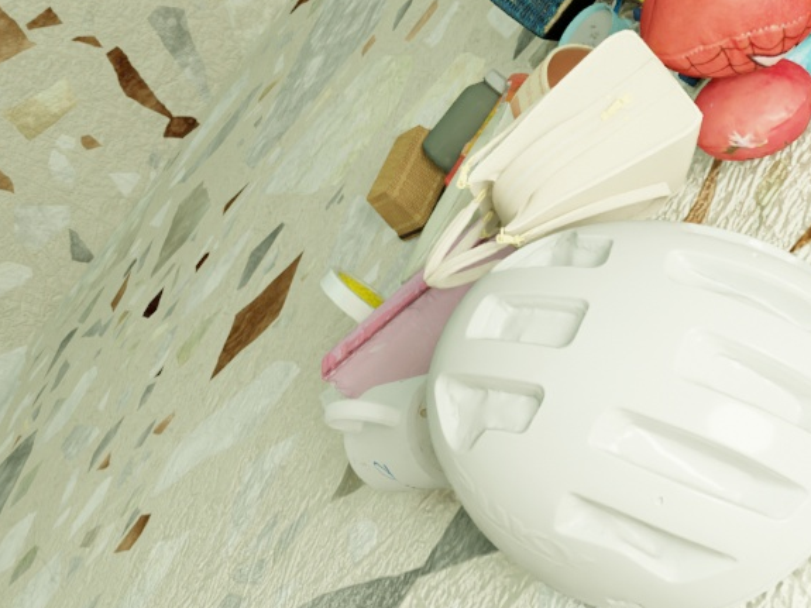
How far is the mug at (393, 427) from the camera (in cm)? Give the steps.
Opposite edges: (376, 386), (398, 491)
Actual span across the view ≈ 7.9 cm
Span in pixels = √((398 - 376)² + (491 - 386)²) = 107 px
Focal length ≈ 1290 px
Distance = focal length · actual span / span in pixels = 1290 · 7.9 / 107 = 95.2 cm
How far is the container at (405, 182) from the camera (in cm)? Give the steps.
Opposite edges: (428, 130), (382, 219)
Actual span across the view ≈ 10.5 cm
Span in pixels = √((428 - 382)² + (219 - 130)²) = 100 px
Distance = focal length · actual span / span in pixels = 1290 · 10.5 / 100 = 135.4 cm
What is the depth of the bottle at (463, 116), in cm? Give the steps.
Opposite edges: (500, 74), (432, 163)
Actual span across the view ≈ 11.4 cm
Span in pixels = √((500 - 432)² + (163 - 74)²) = 112 px
Distance = focal length · actual span / span in pixels = 1290 · 11.4 / 112 = 131.3 cm
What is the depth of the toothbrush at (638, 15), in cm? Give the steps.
Opposite edges: (632, 12), (698, 88)
Actual span across the view ≈ 8.6 cm
Span in pixels = √((698 - 632)² + (88 - 12)²) = 101 px
Distance = focal length · actual span / span in pixels = 1290 · 8.6 / 101 = 109.8 cm
